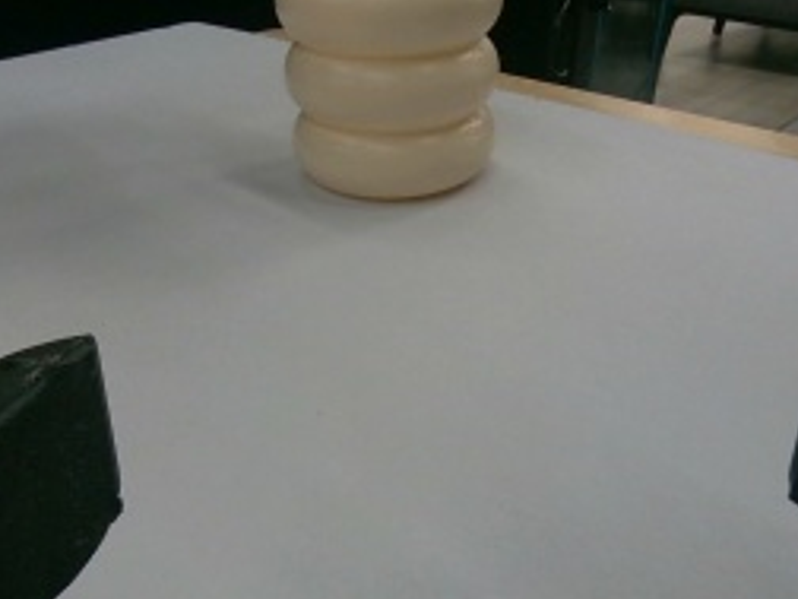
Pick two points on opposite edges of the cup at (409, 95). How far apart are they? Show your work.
Actual size ≈ 9.3 cm
Endpoints: (289, 95), (489, 95)
Size in pixels = 489 − 289 = 200 px
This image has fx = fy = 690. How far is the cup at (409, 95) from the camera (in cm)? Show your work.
Distance = focal length × actual size ÷ size in pixels = 690 × 9.3 ÷ 200 = 32.1 cm
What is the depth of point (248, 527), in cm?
17.9
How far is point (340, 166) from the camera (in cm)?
32.5
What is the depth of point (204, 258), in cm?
29.4
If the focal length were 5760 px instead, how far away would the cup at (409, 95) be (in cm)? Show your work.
Distance = focal length × actual size ÷ size in pixels = 5760 × 9.3 ÷ 200 = 267.8 cm
